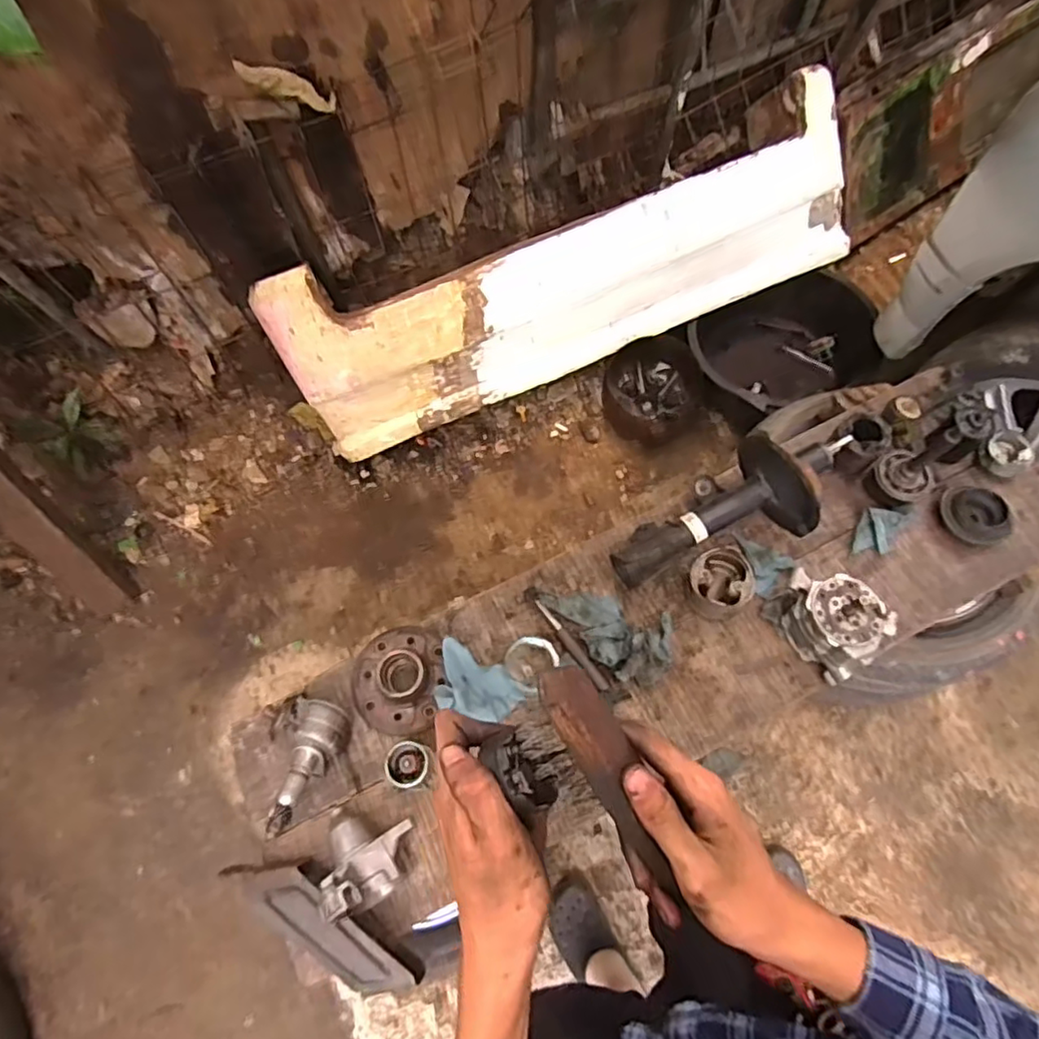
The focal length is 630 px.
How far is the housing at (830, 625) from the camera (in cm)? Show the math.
Edge pixels: (791, 572), (875, 656)
True size ≈ 16.2 cm
Size in pixels = √((875 - 791)² + (656 - 572)²) = 119 px
Depth = focal length × true size / size in pixels = 630 × 16.2 / 119 = 85.8 cm
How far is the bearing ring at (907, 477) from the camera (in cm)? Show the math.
Edge pixels: (872, 477), (934, 477)
True size ≈ 9.4 cm
Size in pixels = 934 - 872 = 62 px
Depth = focal length × true size / size in pixels = 630 × 9.4 / 62 = 95.5 cm
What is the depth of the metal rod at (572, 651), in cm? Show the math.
Edge pixels: (534, 599), (608, 691)
True size ≈ 16.6 cm
Size in pixels = √((608 - 534)² + (691 - 599)²) = 118 px
Depth = focal length × true size / size in pixels = 630 × 16.6 / 118 = 88.6 cm
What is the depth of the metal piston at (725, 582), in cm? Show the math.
Edge pixels: (722, 545), (721, 619)
True size ≈ 10.7 cm
Size in pixels = √((722 - 721)² + (619 - 545)²) = 74 px
Depth = focal length × true size / size in pixels = 630 × 10.7 / 74 = 91.1 cm
